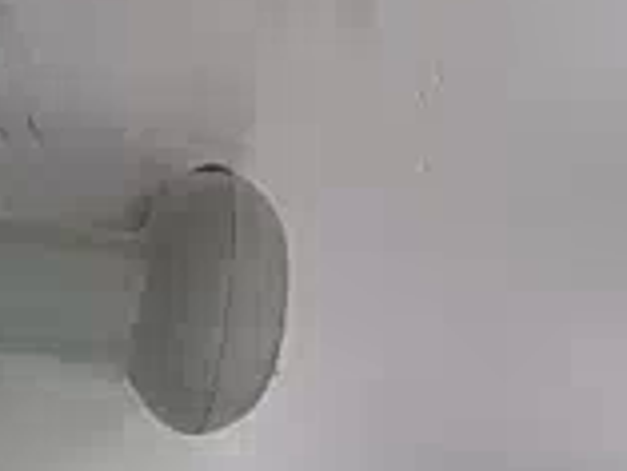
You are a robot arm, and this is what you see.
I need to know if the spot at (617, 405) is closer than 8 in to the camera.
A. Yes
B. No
B
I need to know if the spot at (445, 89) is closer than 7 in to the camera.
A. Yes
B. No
B
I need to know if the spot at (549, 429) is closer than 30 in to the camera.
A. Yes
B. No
A
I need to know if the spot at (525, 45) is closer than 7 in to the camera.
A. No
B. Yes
A
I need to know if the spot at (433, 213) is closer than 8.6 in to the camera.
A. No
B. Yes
A
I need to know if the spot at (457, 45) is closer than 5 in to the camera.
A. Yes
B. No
B
